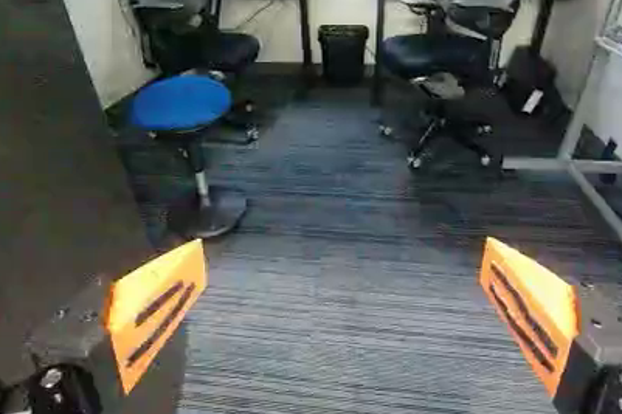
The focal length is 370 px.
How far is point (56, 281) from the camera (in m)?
0.488
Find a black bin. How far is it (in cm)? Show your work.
Pixel: (343, 41)
Endpoints: (343, 25), (343, 84)
Size in the image = 84 - 25 = 59 px
Real size ≈ 42.2 cm
Distance = focal length * real size / size in the image = 370 * 42.2 / 59 = 264.6 cm
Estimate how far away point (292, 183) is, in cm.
174.7
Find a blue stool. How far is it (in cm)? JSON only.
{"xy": [174, 109], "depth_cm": 117.6}
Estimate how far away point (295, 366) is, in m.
1.026
